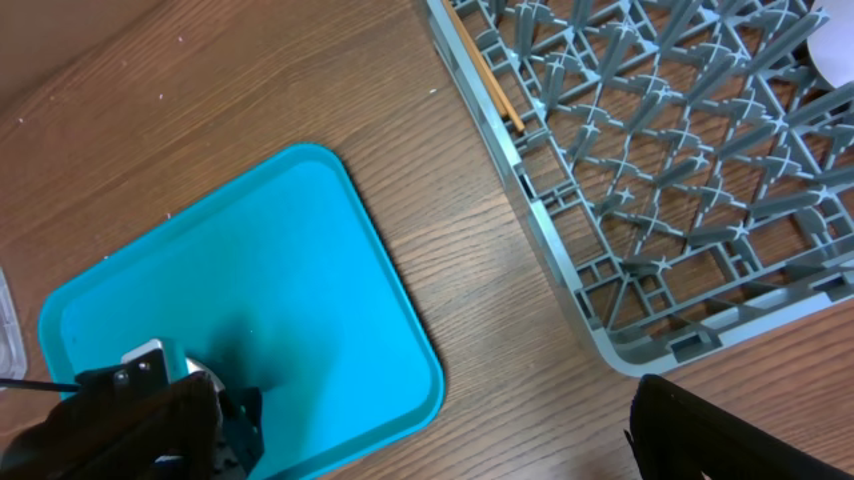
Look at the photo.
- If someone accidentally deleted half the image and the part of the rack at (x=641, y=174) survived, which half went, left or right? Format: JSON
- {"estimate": "left"}
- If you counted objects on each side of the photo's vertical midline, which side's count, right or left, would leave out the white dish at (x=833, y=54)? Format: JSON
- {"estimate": "left"}
